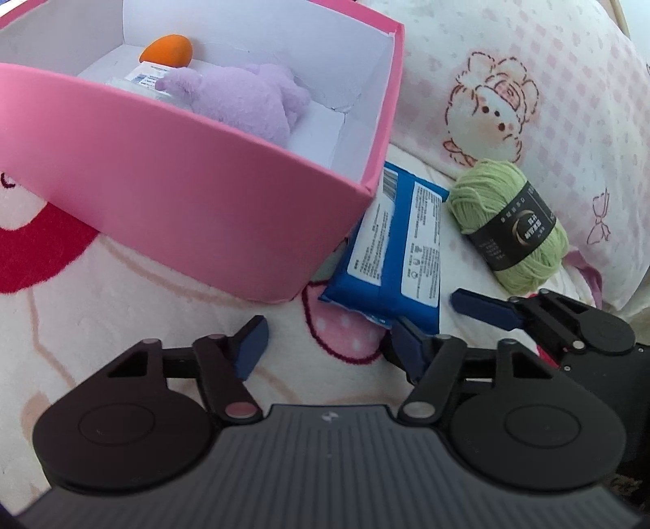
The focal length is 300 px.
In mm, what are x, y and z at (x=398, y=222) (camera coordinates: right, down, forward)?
(46, -20, 193)

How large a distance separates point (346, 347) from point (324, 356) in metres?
0.014

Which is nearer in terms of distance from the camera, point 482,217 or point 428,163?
point 482,217

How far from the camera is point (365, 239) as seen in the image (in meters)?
0.176

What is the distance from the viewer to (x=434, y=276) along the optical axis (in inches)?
7.35

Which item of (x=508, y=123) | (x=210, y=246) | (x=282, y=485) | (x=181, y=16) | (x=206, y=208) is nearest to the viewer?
(x=282, y=485)

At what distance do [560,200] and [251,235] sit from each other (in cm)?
34.4

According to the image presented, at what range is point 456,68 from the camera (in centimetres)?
22.9

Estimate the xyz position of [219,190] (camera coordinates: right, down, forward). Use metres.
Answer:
(-0.033, -0.019, 0.086)

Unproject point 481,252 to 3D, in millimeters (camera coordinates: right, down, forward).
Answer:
(130, 0, 235)

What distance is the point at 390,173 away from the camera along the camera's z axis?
0.208 metres

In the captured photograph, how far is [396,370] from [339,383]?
0.038 m

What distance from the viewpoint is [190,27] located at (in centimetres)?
20.5

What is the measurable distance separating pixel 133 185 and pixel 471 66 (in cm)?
29.4

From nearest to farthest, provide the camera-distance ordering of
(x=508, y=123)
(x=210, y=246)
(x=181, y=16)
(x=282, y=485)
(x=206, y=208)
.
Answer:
(x=282, y=485), (x=206, y=208), (x=210, y=246), (x=181, y=16), (x=508, y=123)

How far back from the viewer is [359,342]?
16.7 centimetres

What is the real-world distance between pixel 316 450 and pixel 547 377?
0.066 m

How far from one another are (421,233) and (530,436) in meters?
0.163

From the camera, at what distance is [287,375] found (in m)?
0.144

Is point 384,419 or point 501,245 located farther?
point 501,245

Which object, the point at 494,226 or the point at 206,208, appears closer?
the point at 206,208

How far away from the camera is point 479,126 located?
0.817 feet

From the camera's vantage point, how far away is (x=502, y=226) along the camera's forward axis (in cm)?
20.6
